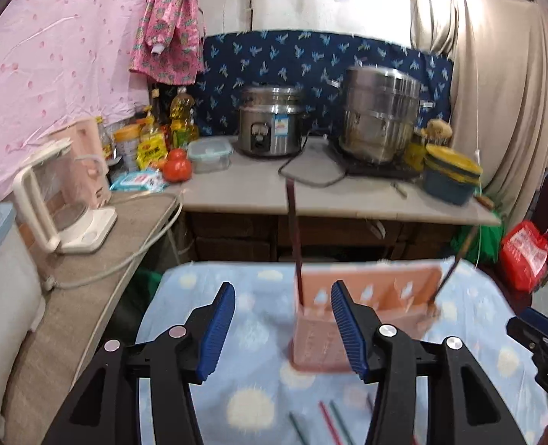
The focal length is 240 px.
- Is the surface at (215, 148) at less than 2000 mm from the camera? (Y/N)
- Y
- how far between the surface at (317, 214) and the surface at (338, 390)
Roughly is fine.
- about 407 mm
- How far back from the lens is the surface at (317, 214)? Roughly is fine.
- about 570 mm
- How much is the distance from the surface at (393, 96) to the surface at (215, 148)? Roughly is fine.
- about 589 mm
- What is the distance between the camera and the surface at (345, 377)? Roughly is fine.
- about 261 mm
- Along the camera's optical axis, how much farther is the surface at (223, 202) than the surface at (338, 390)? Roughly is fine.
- about 337 mm
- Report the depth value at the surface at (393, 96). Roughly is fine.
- about 566 mm
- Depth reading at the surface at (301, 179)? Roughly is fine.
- about 689 mm
